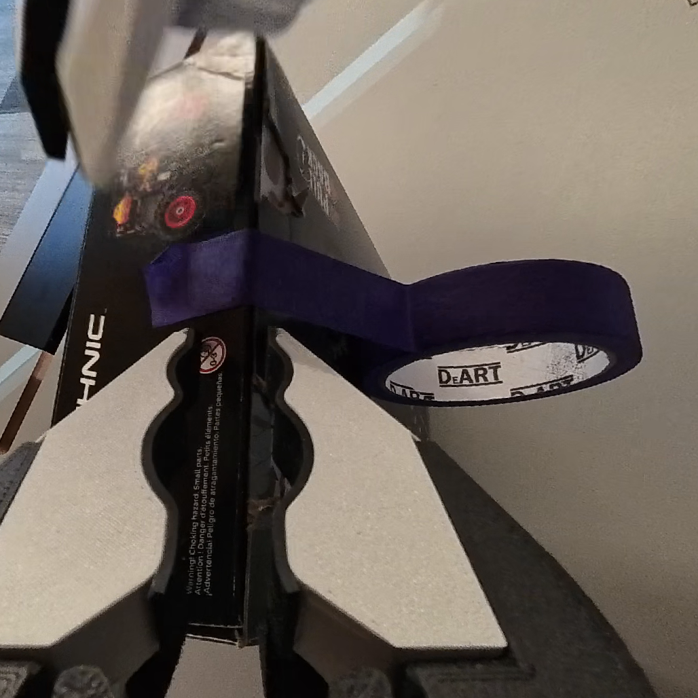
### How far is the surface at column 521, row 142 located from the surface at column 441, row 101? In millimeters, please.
From the surface at column 521, row 142 to the surface at column 441, row 101 it is 84 millimeters.

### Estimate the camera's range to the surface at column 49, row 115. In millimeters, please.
The camera is separated from the surface at column 49, row 115 by 142 millimeters.

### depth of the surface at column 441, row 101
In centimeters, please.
The surface at column 441, row 101 lies at roughly 50.2 centimeters from the camera.

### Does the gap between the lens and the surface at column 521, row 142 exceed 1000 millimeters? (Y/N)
N

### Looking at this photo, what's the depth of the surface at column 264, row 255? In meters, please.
The surface at column 264, row 255 appears at a camera distance of 0.157 meters.

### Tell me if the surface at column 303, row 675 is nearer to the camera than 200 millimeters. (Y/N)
N

